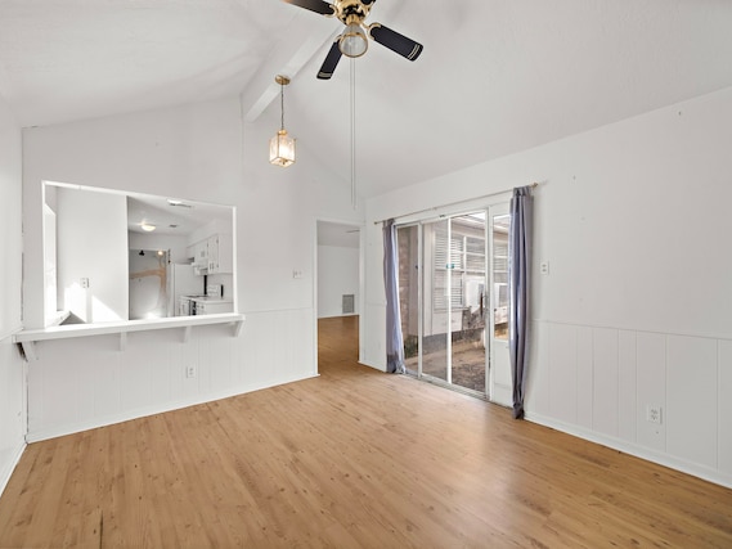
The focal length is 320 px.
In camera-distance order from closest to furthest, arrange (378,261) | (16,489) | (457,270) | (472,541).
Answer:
(472,541) → (16,489) → (457,270) → (378,261)

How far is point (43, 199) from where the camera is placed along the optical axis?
2.66 meters

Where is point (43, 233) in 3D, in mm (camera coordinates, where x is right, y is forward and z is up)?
(-2653, 2618, 338)

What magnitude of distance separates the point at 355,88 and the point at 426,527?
3473 millimetres

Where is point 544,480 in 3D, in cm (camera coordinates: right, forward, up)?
(119, 217, -137)

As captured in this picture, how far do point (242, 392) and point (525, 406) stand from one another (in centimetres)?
303

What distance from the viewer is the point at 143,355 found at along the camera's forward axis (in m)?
3.17

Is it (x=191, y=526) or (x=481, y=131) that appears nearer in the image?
(x=191, y=526)

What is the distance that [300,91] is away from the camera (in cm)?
344

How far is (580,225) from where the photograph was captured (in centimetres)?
279

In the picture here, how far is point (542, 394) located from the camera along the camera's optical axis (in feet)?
9.90

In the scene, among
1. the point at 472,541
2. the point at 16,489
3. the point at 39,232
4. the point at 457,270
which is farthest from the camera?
the point at 457,270

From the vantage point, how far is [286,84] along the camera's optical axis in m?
3.02

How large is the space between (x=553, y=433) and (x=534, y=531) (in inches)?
51.3

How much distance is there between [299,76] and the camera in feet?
10.6

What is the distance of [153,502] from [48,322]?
2.27 metres

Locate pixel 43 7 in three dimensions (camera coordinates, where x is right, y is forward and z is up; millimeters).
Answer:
(-1561, 1540, 1292)

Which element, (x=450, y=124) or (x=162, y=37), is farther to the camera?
(x=450, y=124)

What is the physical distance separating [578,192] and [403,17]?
198cm

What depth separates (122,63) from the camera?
2236 mm

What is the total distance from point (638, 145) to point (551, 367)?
6.30 ft

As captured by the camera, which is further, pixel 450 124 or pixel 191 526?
pixel 450 124

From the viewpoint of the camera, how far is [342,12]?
1678 mm
